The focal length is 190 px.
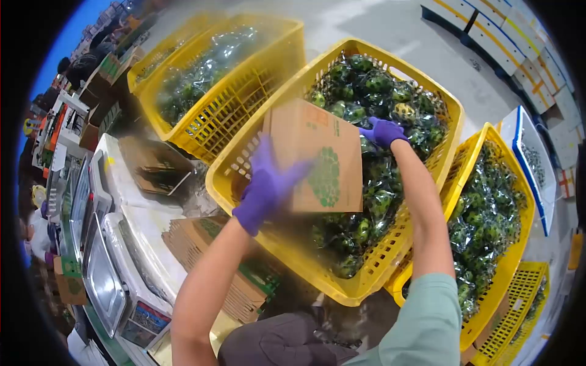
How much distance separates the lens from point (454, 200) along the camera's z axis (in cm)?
31.6

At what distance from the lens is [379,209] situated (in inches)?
16.56

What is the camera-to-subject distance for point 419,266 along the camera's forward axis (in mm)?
203

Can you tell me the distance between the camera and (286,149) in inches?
11.73

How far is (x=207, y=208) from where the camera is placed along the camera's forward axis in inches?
25.54

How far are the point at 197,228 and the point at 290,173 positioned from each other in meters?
0.370

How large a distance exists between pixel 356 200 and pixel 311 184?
121 mm

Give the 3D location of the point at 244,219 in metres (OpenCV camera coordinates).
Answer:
(-0.080, 0.043, 0.237)

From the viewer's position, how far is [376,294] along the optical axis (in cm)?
57.1

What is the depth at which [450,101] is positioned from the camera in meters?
0.374

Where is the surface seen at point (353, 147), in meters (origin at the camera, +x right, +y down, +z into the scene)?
(0.107, -0.086, 0.395)

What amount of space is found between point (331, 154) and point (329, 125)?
58 millimetres

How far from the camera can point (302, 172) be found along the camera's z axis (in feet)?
0.926

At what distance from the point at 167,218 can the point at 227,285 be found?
1.685ft

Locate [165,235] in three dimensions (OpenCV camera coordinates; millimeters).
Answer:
(-390, 136, 405)

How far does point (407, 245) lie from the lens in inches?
11.83
